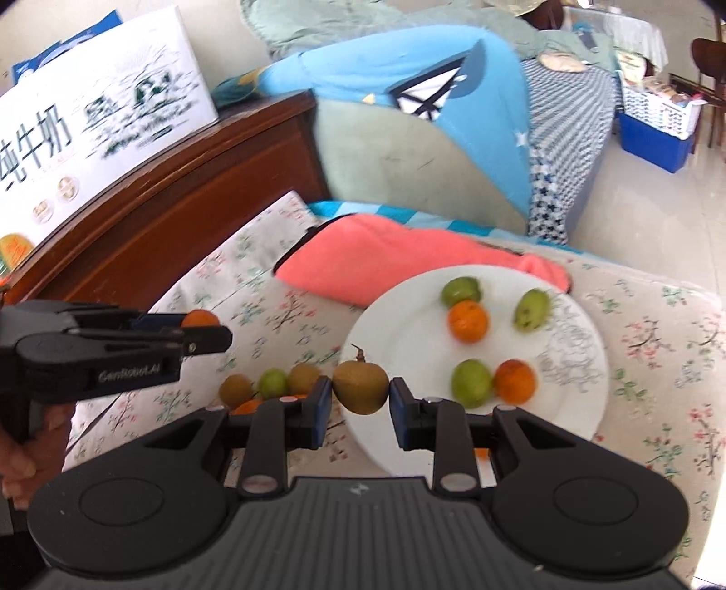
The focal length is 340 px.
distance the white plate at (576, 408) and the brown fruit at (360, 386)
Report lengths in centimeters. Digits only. 16.3
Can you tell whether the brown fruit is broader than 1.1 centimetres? yes
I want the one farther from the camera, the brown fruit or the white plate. white plate
